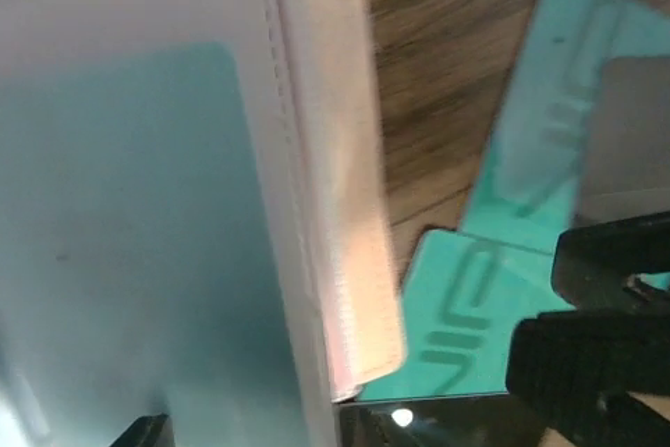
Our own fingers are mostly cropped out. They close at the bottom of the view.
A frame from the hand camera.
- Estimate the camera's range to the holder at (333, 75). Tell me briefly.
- 0.110 meters, roughly.
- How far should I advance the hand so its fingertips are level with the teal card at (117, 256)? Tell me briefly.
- About 0.021 meters.
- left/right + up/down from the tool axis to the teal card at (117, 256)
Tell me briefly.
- Jog 0.028 meters to the left and 0.026 meters up.
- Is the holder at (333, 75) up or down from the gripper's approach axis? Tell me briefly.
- Move up.
